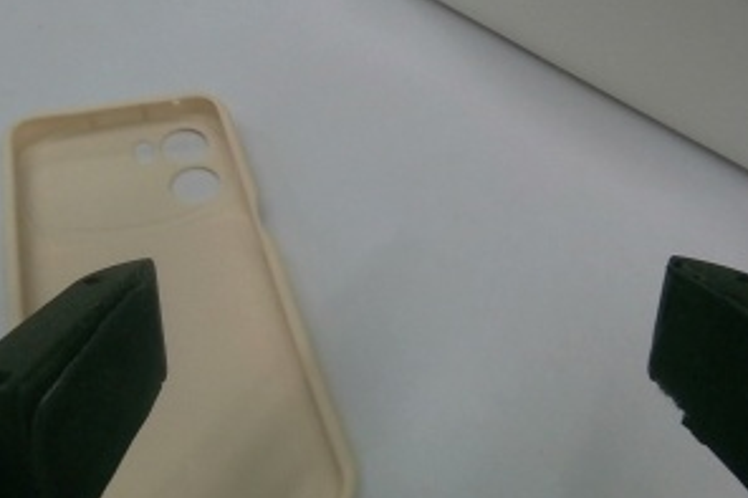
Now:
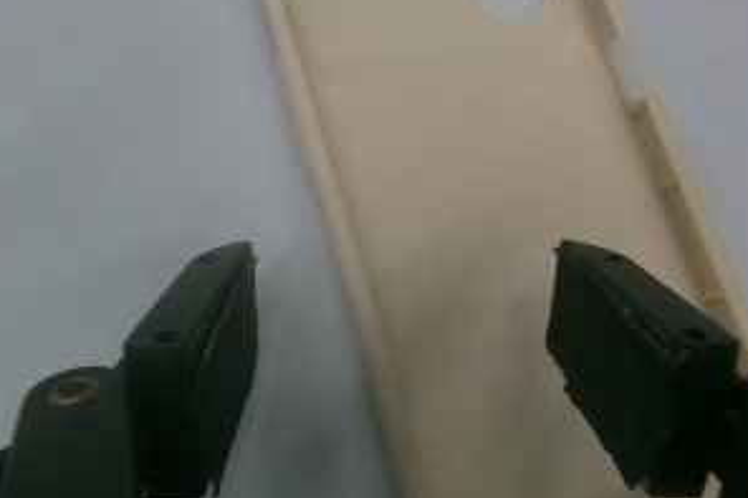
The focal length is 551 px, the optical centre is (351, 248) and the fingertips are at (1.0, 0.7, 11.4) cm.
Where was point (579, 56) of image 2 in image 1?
[237, 224]
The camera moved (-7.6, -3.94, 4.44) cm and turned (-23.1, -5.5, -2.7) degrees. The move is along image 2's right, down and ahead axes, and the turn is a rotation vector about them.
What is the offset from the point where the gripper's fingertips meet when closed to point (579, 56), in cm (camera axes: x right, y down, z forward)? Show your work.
Match in image 1: (237, 224)
Lens distortion: small
Corrected for the turn = (237, 224) rotated by (23.1, 5.5, 2.7) degrees = (290, -18)
Disparity in x = 290 - 579 = -289 px
Pixels from centre = 290 - 351 = -61 px
Depth = (focal length * move right - pixels from centre * move ahead) / disparity = (551 * (-7.6) - (-61) * 4.44) / (-289) = (-4187.6 - (-270.84)) / (-289) = -3916.76 / (-289) = 13.6 cm
Right of the camera = (x - centre x) * depth / focal length = (579 - 351) * 13.6 / 551 = 5.6 cm
Down from the camera = (y - centre y) * depth / focal length = (56 - 248) * 13.6 / 551 = -4.7 cm
From the fingertips = (right, down, depth) - fingertips = (5.6, -4.7, 13.6) - (1.0, 0.7, 11.4) = (4.6, -5.4, 2.2) cm
Is that point where the fingertips would close? no
